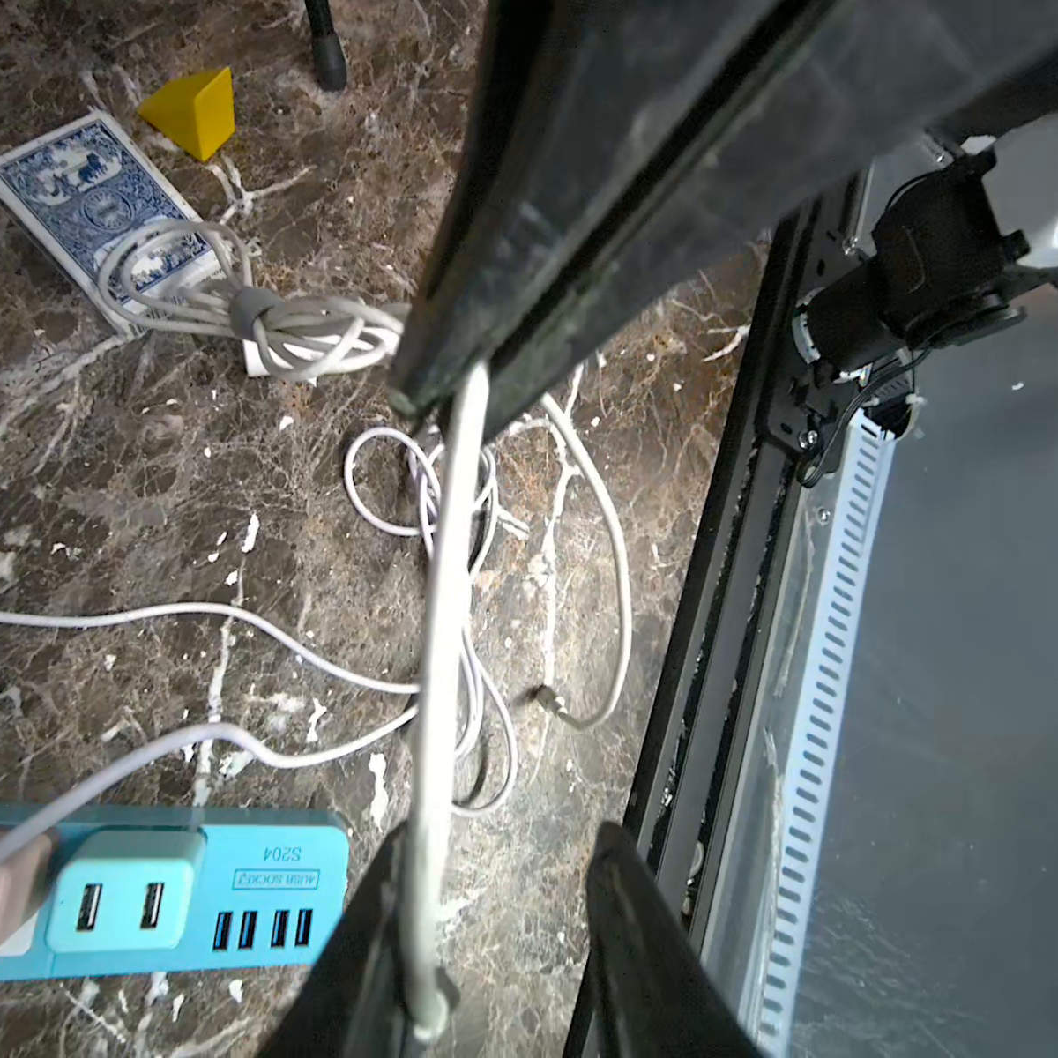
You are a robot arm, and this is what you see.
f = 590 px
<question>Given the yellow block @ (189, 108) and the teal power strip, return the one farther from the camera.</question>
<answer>The yellow block</answer>
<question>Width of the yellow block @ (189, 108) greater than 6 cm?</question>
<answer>No</answer>
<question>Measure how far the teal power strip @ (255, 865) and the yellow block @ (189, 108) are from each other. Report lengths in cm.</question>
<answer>33.9 cm</answer>
